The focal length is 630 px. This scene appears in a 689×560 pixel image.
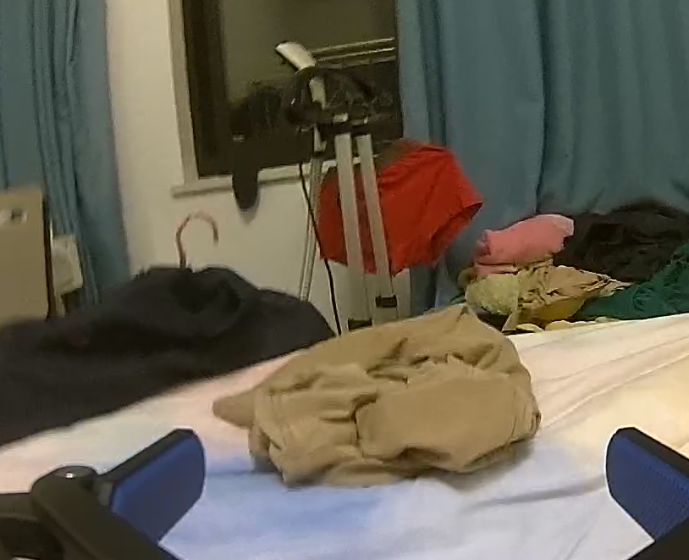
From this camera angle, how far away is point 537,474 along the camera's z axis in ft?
1.396

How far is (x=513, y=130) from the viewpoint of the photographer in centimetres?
157.0

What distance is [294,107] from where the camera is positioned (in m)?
1.119

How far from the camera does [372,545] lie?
0.375 metres

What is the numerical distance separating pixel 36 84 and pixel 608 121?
1868 mm

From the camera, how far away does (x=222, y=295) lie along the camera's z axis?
715 mm

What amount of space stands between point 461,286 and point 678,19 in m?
0.955

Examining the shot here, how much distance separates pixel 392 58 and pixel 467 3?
403mm

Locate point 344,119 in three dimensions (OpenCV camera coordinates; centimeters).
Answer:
(-0.2, -31.4, 121.6)

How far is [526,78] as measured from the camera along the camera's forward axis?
154.6cm

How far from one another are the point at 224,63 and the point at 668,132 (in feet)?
4.646

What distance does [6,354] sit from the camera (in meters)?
0.627

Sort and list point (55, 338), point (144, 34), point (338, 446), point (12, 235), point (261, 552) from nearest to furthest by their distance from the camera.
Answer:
point (261, 552) < point (338, 446) < point (55, 338) < point (12, 235) < point (144, 34)

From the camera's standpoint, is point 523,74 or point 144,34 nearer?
point 523,74

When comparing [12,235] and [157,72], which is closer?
[12,235]

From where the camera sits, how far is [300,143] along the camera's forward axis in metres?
1.941

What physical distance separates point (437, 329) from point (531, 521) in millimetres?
251

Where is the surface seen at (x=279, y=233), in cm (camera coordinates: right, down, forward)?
(-20.3, -14.5, 196.1)

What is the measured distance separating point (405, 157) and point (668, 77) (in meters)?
0.793

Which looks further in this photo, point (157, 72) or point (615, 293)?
point (157, 72)

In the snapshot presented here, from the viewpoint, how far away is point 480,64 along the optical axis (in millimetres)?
1563

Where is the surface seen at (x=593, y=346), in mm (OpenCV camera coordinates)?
(264, 71, 633)

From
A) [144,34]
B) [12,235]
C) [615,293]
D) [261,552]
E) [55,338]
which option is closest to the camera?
[261,552]
